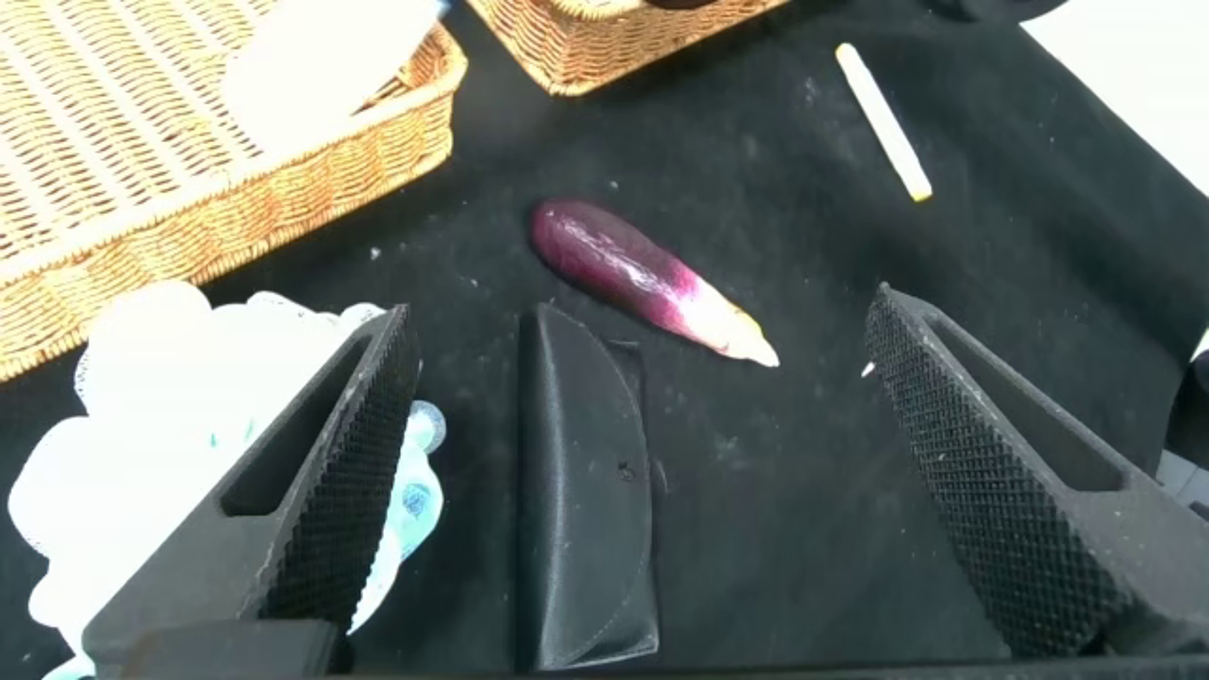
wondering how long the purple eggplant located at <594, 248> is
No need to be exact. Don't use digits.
fifteen centimetres

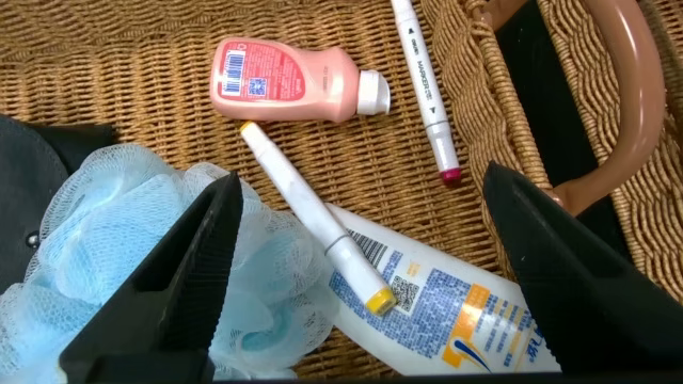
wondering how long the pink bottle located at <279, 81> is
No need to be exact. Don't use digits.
eleven centimetres

